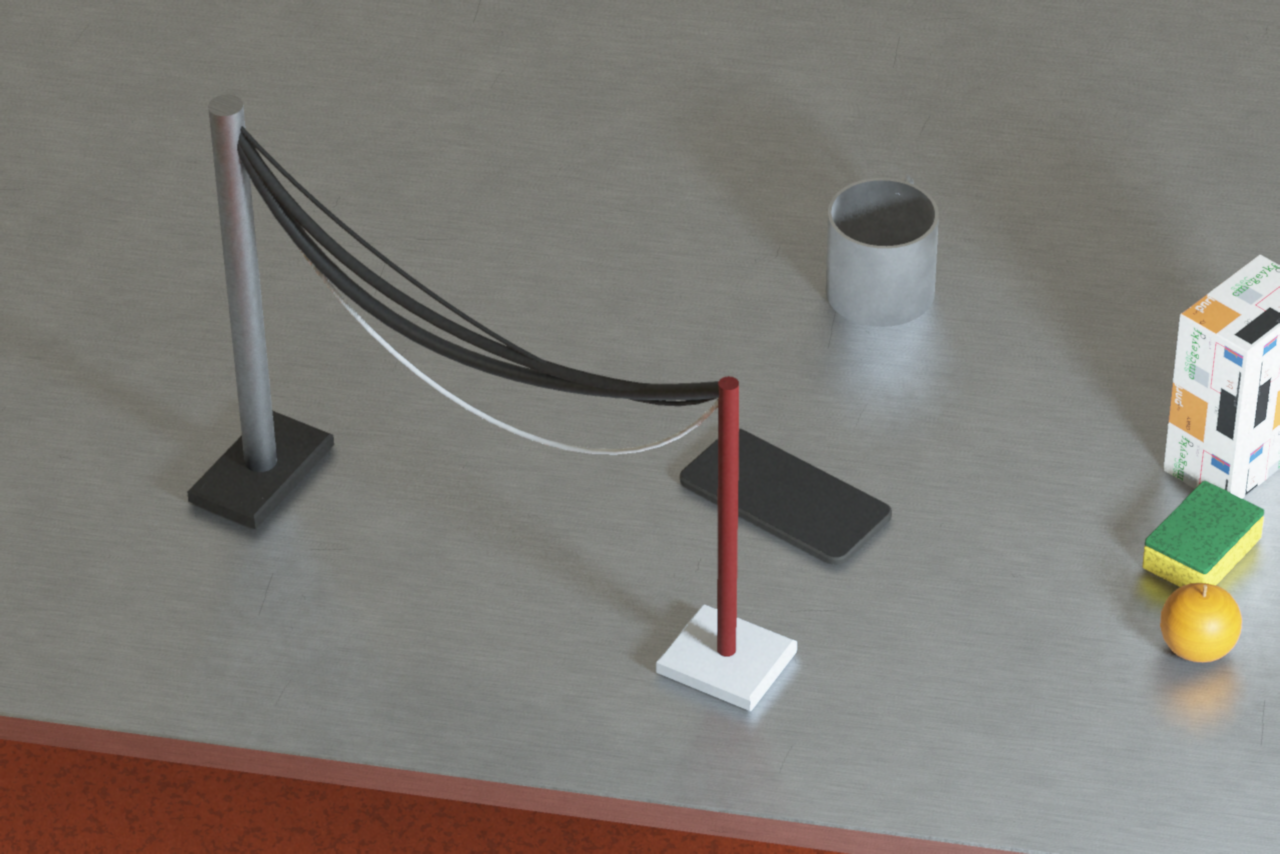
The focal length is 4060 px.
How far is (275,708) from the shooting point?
3.04m

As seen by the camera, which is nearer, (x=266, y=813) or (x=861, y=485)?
(x=861, y=485)

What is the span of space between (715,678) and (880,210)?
52.5 centimetres

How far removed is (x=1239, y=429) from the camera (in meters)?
3.13

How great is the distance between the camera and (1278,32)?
364.6cm

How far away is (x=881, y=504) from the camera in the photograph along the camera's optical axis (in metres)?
3.19

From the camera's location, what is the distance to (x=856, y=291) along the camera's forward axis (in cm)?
333.6

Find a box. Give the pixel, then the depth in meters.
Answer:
(1228, 384), 3.113 meters

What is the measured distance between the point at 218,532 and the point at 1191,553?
0.76 metres

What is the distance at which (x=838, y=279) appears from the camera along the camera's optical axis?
10.973 feet

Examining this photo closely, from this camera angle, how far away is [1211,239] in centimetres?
343.4

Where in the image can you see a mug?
[881, 251]

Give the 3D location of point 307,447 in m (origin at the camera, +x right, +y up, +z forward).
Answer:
(-0.264, -0.016, 3.231)

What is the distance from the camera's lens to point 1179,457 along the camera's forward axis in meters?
3.20

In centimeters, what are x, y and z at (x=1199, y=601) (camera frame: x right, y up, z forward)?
(41.8, -13.0, 303.7)

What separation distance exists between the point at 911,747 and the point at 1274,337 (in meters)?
0.43

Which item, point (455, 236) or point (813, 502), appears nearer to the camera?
point (813, 502)

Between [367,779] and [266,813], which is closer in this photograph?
[367,779]

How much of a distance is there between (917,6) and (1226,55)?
28.2 cm
